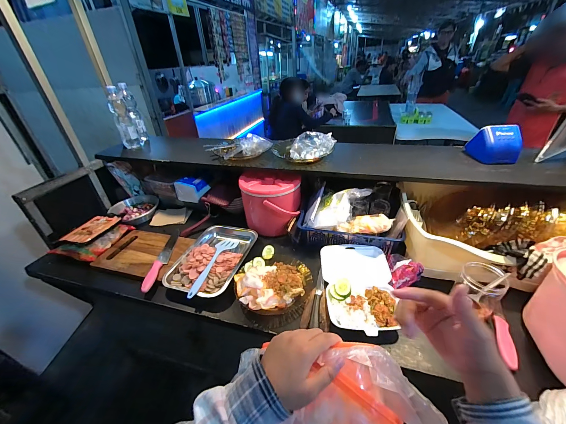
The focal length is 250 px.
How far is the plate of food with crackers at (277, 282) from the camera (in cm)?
71.0
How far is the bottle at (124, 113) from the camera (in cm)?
100.7
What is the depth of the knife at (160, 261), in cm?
83.8
